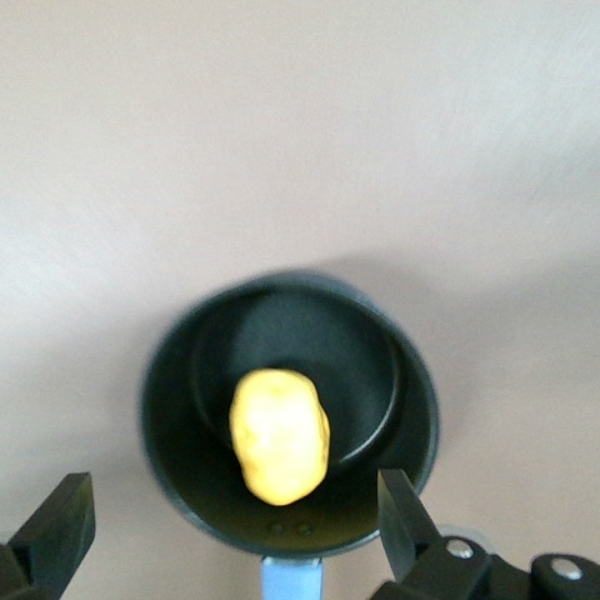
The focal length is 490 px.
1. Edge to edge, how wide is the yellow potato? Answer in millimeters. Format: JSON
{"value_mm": 63}
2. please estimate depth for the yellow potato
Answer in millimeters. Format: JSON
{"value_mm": 297}
